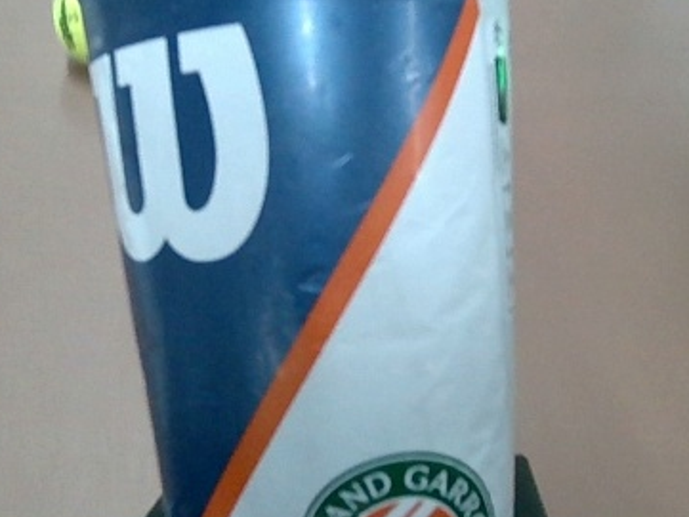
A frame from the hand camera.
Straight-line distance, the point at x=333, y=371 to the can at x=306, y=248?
0.017 m.
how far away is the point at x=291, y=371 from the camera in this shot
0.102 m.
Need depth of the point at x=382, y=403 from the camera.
0.103 m.
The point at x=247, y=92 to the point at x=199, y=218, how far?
0.018 m.
